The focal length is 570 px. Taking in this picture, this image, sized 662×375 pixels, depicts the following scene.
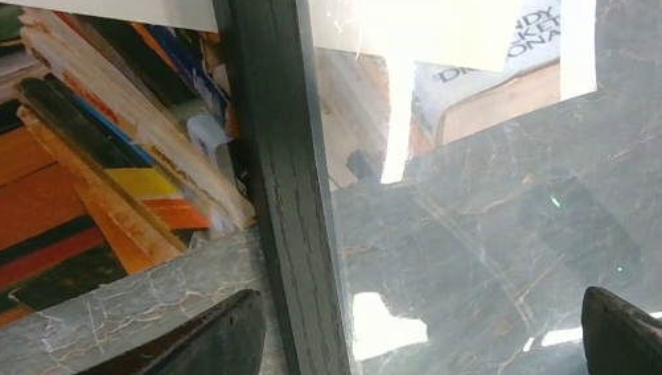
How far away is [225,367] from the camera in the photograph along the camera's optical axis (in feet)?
0.397

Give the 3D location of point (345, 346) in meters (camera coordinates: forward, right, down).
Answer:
(0.207, 0.006, 0.058)

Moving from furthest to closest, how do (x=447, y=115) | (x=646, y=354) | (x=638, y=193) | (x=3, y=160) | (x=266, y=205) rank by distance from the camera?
(x=638, y=193), (x=447, y=115), (x=266, y=205), (x=3, y=160), (x=646, y=354)

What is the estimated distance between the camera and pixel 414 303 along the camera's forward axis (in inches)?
8.65

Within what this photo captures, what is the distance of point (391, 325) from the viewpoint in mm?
220

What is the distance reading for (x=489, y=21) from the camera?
0.178 m

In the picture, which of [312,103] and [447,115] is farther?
[447,115]

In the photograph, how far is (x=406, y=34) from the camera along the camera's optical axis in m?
0.167

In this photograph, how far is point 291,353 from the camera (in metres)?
0.194

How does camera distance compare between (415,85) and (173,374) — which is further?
(415,85)

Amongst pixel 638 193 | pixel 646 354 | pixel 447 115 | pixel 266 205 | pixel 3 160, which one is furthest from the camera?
pixel 638 193

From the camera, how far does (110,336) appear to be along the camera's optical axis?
6.71 inches

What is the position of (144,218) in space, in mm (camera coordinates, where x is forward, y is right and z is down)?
(158, -47, 8)

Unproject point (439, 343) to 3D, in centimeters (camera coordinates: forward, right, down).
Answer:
(23.8, 4.6, 6.7)

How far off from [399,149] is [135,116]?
7.8 centimetres

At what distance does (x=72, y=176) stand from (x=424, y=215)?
4.31 inches

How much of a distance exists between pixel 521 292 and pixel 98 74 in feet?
0.620

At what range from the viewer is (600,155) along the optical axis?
0.230 meters

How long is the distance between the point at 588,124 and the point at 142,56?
0.165 m

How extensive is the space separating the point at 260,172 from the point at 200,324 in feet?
0.164

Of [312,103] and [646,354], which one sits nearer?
[646,354]

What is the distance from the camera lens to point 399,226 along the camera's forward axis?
0.653 feet

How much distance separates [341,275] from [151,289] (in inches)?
2.37
